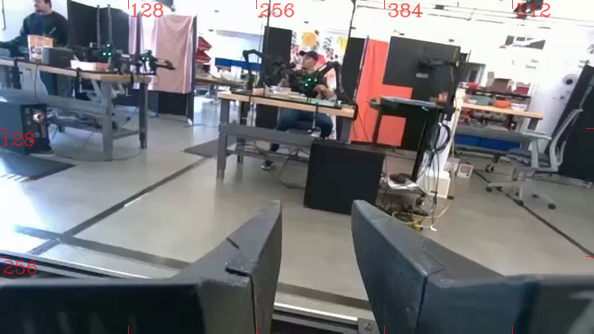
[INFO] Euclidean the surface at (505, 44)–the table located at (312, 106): 387 centimeters
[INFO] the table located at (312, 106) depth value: 248 centimeters
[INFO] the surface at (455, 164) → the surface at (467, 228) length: 110 centimeters
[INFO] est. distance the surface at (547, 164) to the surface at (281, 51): 318 centimeters
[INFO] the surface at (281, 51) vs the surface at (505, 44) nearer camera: The surface at (281, 51)
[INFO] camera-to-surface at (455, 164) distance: 346 centimeters
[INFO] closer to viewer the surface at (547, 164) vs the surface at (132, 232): The surface at (132, 232)
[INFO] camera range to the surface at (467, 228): 258 centimeters
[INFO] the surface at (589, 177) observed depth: 350 centimeters
